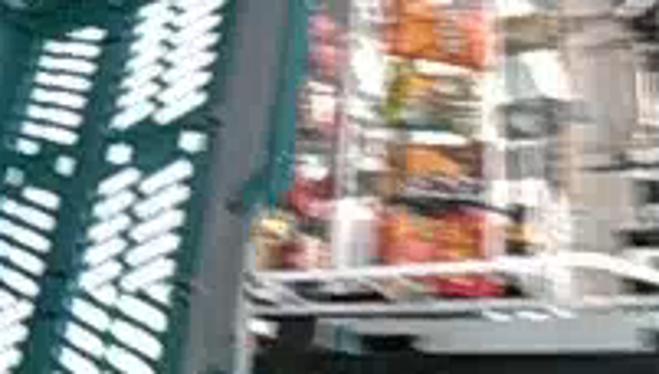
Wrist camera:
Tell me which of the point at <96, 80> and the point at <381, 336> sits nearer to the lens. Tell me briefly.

The nearer one is the point at <96, 80>.

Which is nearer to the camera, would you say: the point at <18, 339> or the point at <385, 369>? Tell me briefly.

I'd say the point at <18, 339>.

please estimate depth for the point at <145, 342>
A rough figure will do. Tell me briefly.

Somewhere near 33 centimeters.

